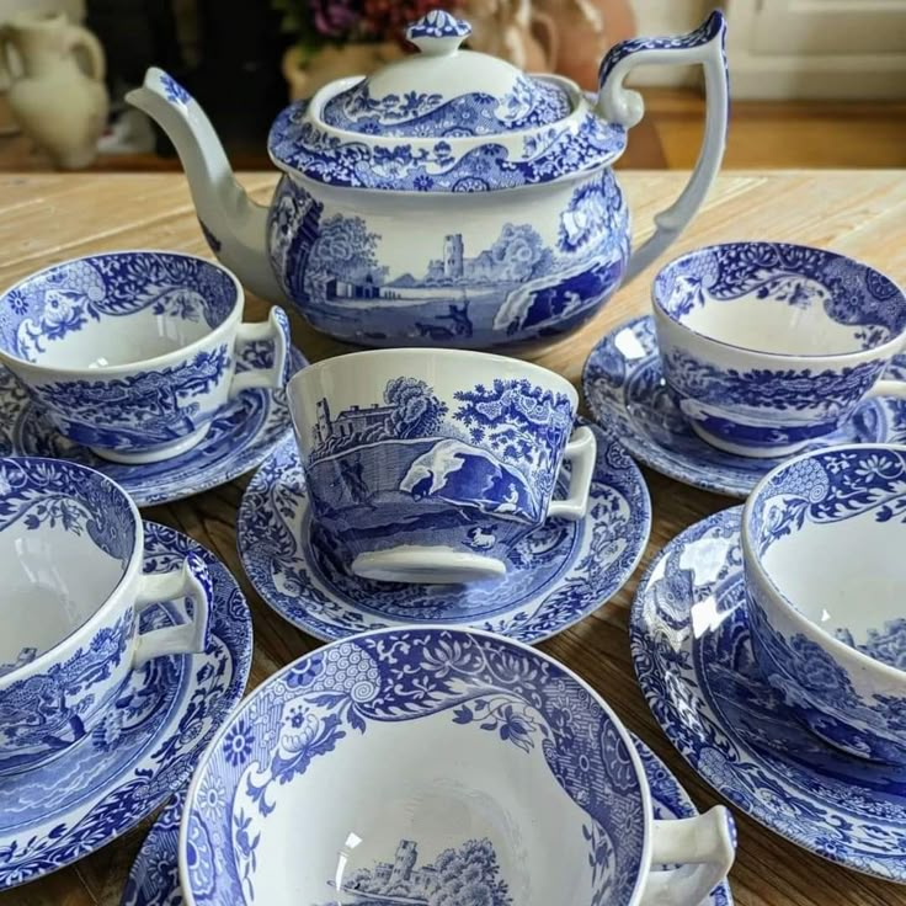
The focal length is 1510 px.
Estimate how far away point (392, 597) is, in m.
0.549
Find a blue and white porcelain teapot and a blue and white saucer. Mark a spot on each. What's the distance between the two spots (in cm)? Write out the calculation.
Blue and white porcelain teapot: pixel (444, 193), depth ≈ 59.3 cm
Blue and white saucer: pixel (491, 606), depth ≈ 54.4 cm
Gap in the image plane ≈ 15.8 cm
Depth gap = 59.3 - 54.4 = 4.9 cm
Distance = sqrt(gap in the image plane^2 + depth gap^2) = sqrt(15.8^2 + 4.9^2) = 16.5 cm
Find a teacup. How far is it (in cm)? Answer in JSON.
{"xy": [436, 458], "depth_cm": 52.8}
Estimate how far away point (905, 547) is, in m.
0.564
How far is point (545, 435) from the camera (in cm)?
54.5
